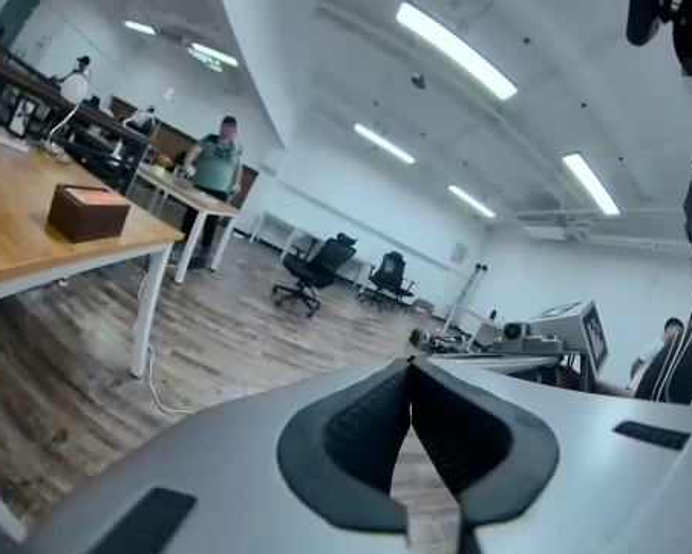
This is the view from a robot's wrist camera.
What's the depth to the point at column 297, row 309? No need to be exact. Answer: 299 centimeters, roughly.
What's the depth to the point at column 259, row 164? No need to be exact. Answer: 484 centimeters, roughly.
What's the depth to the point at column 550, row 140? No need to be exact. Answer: 212 centimeters, roughly.
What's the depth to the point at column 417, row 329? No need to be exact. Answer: 363 centimeters, roughly.
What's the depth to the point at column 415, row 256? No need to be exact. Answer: 572 centimeters, roughly.
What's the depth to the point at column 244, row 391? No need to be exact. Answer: 138 centimeters, roughly.
